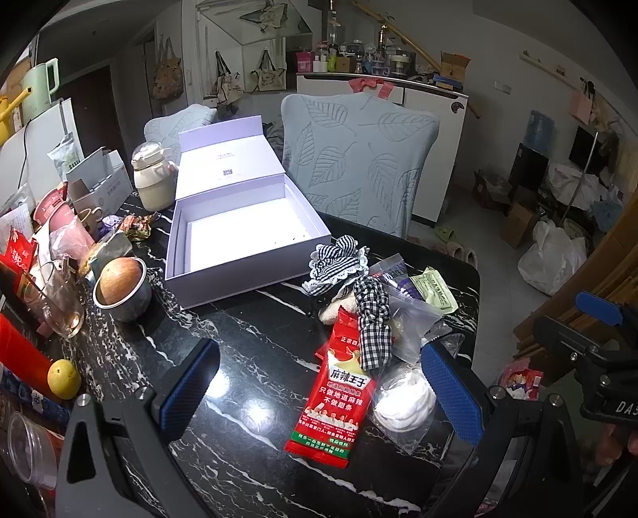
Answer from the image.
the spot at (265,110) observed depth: 196.4 centimetres
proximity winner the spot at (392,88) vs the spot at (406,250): the spot at (406,250)
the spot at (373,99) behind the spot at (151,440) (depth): 51.4 centimetres
